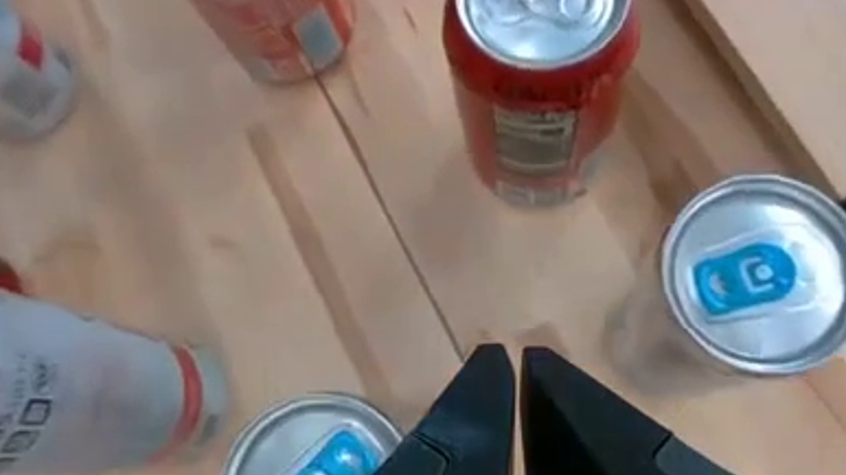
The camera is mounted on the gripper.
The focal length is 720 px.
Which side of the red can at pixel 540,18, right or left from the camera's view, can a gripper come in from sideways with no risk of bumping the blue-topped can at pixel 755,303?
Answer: left
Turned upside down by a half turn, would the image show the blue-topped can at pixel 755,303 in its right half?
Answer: no
